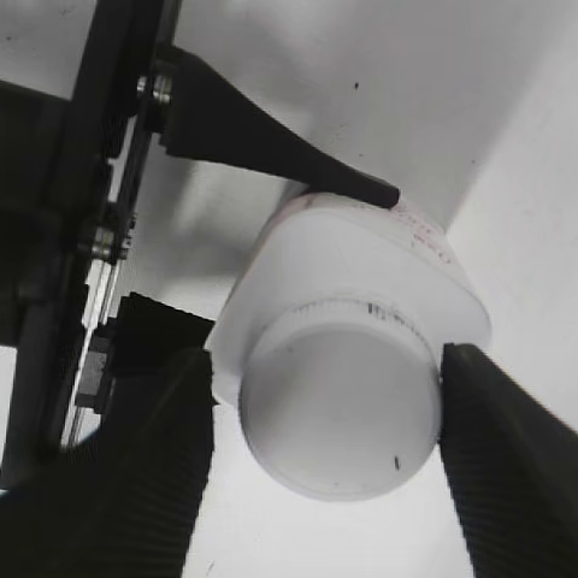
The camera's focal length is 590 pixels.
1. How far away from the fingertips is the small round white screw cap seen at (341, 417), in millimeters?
10
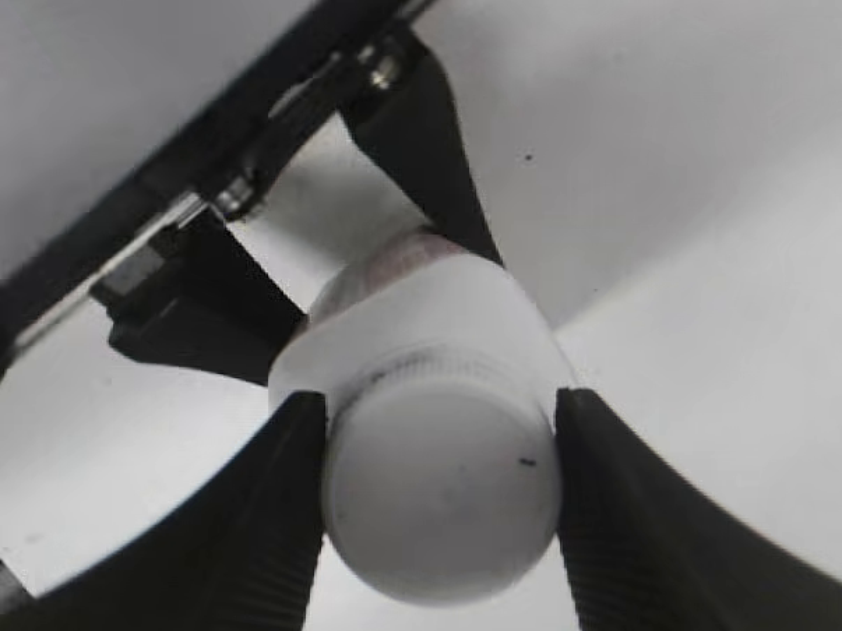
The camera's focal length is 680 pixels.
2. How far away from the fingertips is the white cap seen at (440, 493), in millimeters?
13
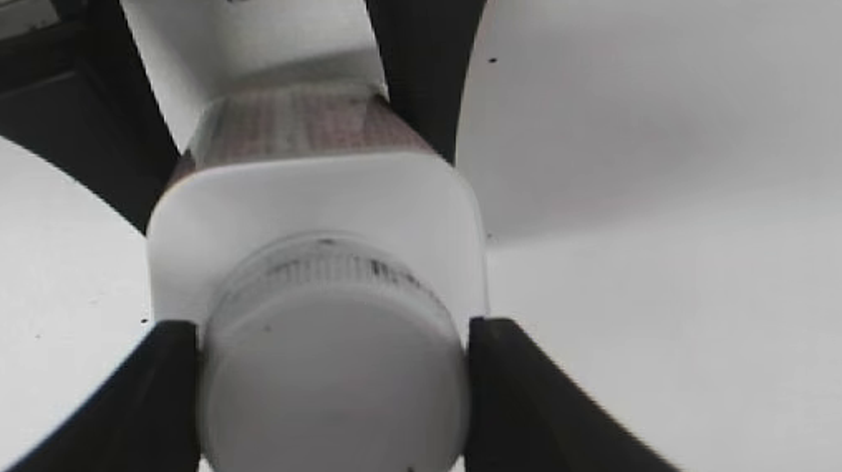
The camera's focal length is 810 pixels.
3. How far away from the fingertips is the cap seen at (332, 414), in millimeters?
11
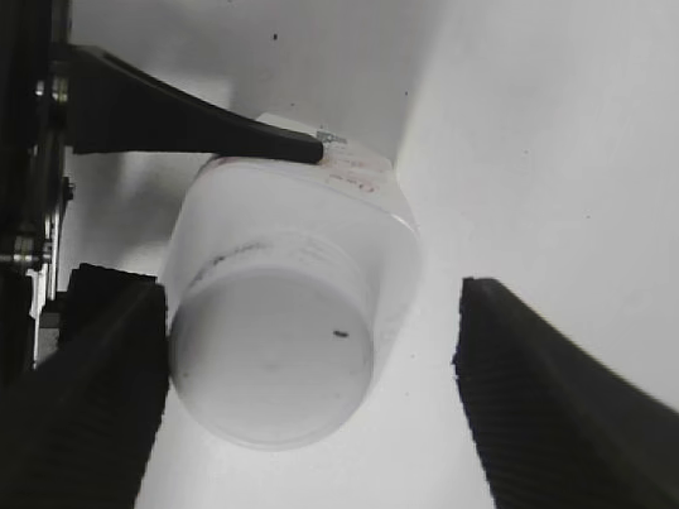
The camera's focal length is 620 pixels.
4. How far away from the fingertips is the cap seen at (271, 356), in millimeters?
10
